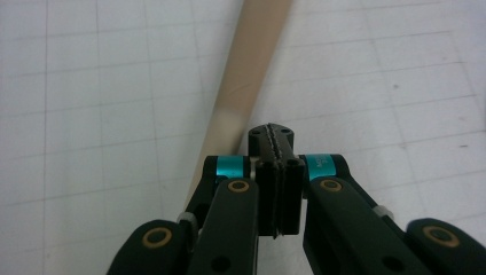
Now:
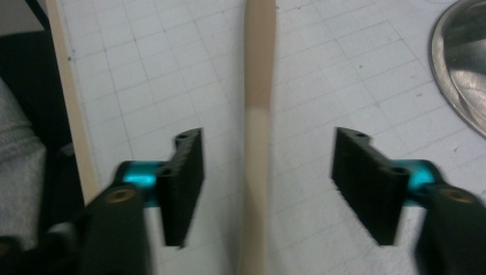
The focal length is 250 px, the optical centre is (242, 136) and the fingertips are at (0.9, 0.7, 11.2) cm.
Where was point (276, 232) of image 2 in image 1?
out of view
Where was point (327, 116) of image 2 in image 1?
[332, 145]
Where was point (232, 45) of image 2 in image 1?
[228, 11]
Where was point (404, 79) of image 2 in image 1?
[449, 119]
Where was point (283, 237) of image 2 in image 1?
out of view
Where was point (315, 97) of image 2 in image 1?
[323, 115]
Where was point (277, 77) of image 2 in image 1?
[278, 73]
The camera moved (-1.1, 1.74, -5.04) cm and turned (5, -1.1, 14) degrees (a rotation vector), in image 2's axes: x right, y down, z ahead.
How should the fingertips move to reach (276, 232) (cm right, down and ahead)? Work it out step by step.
In image 1: out of view, so can't triangulate
Depth by eye: about 14.2 cm
Right of the camera = (x - centre x) * depth / focal length = (276 - 242) * 14.2 / 250 = 1.9 cm
Down from the camera = (y - centre y) * depth / focal length = (232 - 136) * 14.2 / 250 = 5.5 cm
Offset = (right, down, depth) - fingertips = (1.9, 5.5, 14.2) - (0.9, 0.7, 11.2) = (1.0, 4.8, 3.0) cm
Would the fingertips close on that exact spot? no
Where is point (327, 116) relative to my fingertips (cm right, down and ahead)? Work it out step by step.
In image 1: (332, 145)
Lens distortion: small
With the camera's turn undone = (332, 145) rotated by (-5, 1.1, -14) degrees = (340, 144)
Disparity in y = 144 - 116 = 28 px
Pixels from centre = 144 - 136 = 8 px
Depth = (focal length * move down - pixels from centre * move ahead) / disparity = (250 * 1.74 - 8 * (-5.04)) / 28 = (435 - (-40.32)) / 28 = 475.32 / 28 = 17.0 cm
Right of the camera = (x - centre x) * depth / focal length = (327 - 242) * 17.0 / 250 = 5.8 cm
Down from the camera = (y - centre y) * depth / focal length = (116 - 136) * 17.0 / 250 = -1.4 cm
Offset = (right, down, depth) - fingertips = (5.8, -1.4, 17.0) - (0.9, 0.7, 11.2) = (4.9, -2.1, 5.8) cm
Would the fingertips close on that exact spot? no
